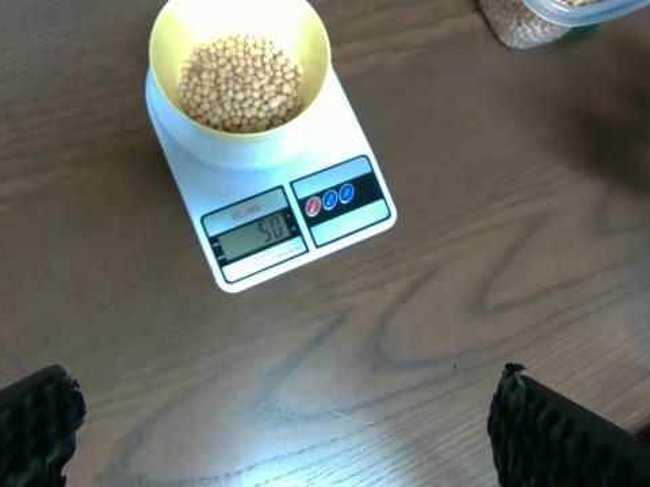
How far are you from the white digital kitchen scale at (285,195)? Measure from the fingertips.
a. 173 mm b. 251 mm
-> b. 251 mm
How far are you from the pale yellow round bowl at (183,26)? Measure from the fingertips.
a. 290 mm b. 558 mm
-> a. 290 mm
How far are you from the display? Measure from the fingertips.
a. 170 mm b. 240 mm
-> b. 240 mm
